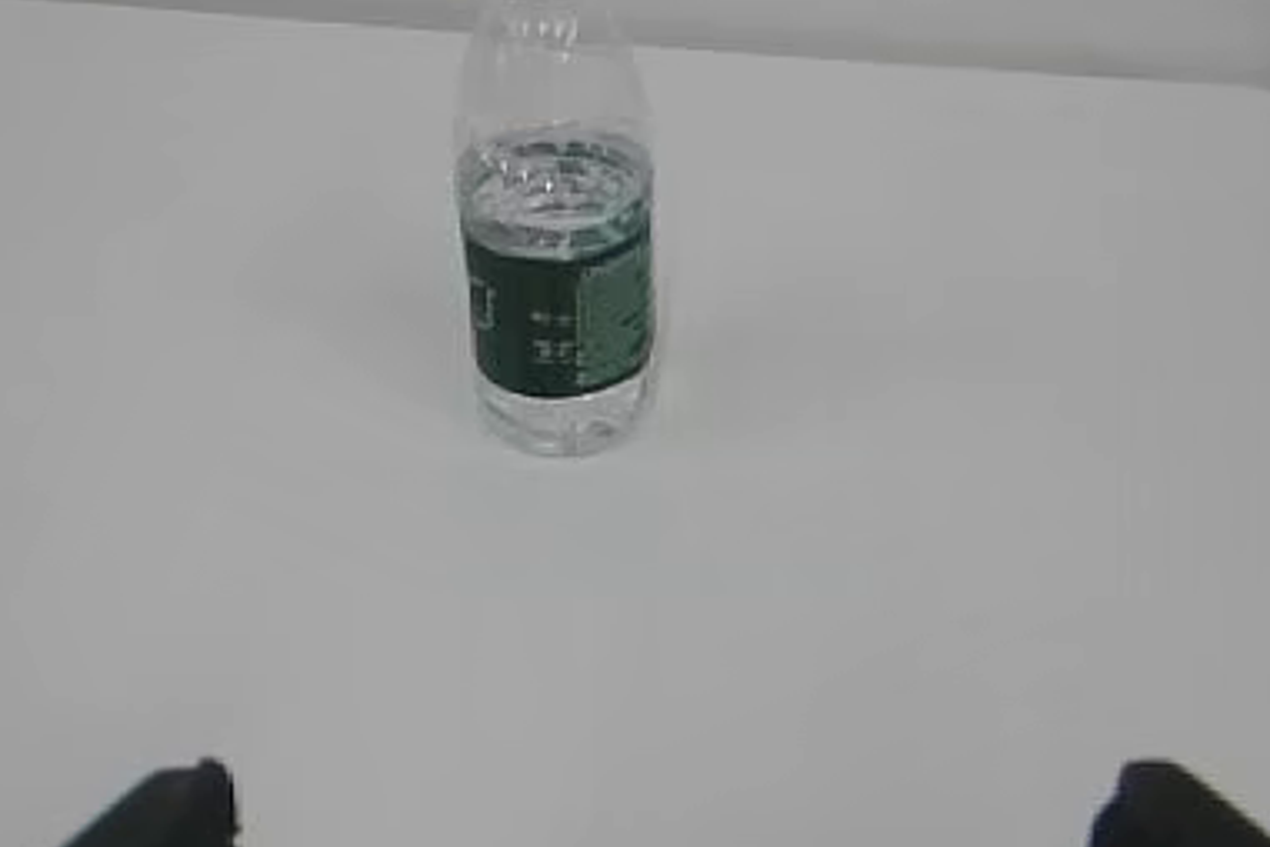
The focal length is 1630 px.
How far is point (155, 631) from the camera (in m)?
0.476
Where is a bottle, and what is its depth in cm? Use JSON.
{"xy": [555, 188], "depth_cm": 47.5}
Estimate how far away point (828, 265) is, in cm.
62.0
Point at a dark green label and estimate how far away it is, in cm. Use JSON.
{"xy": [555, 305], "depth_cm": 49.3}
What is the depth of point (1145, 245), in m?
0.631
